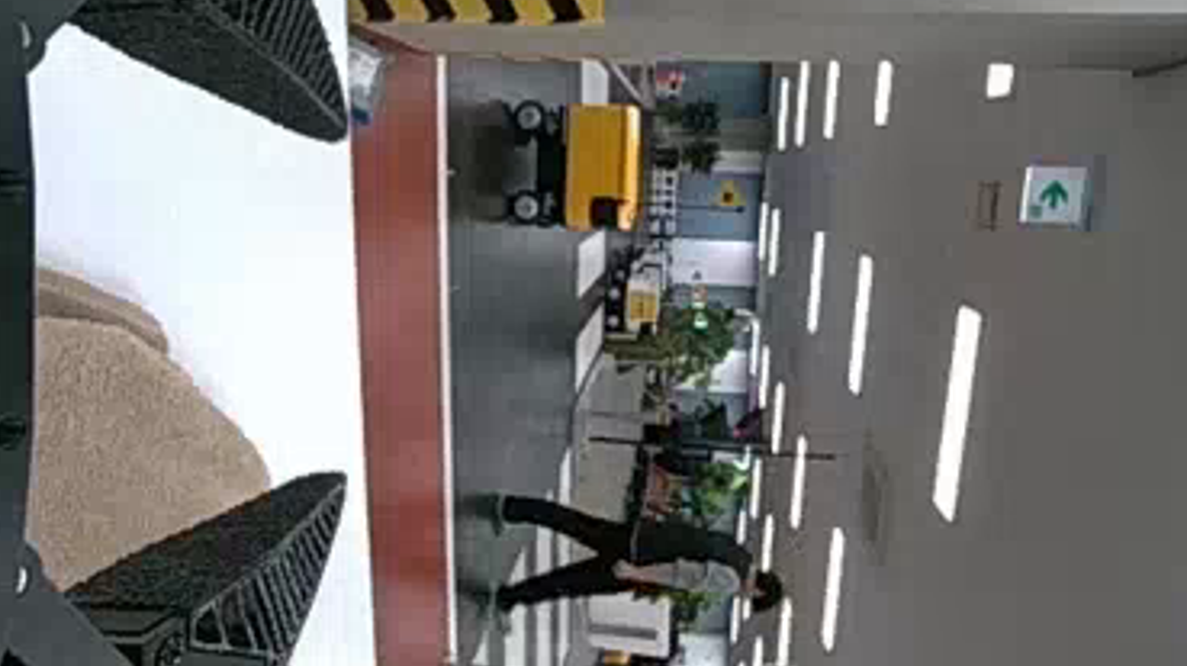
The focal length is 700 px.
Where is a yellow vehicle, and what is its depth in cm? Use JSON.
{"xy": [587, 136], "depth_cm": 405.6}
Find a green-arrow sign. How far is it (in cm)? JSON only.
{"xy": [1056, 194], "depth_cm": 277.0}
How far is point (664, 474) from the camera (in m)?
13.53
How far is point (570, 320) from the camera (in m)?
6.50
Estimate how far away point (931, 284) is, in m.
4.67
